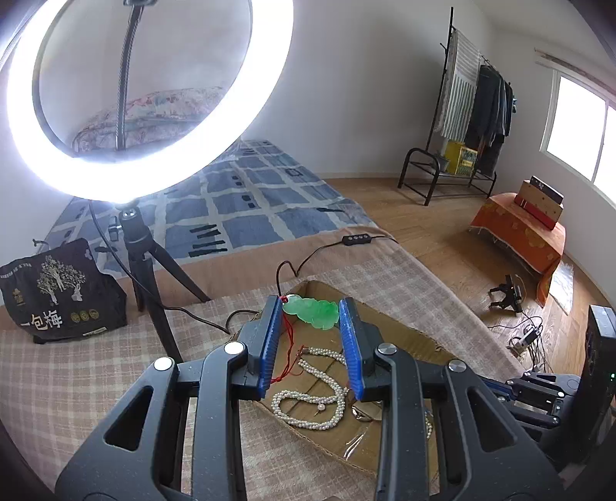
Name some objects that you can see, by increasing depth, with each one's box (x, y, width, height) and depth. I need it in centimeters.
- cardboard box: [256, 281, 200, 200], 18.7 cm
- black tripod: [119, 201, 91, 162], 19.0 cm
- floral pillow: [72, 87, 168, 73], 63.6 cm
- striped towel: [436, 30, 44, 112], 116.8 cm
- yellow box: [445, 141, 32, 36], 166.0 cm

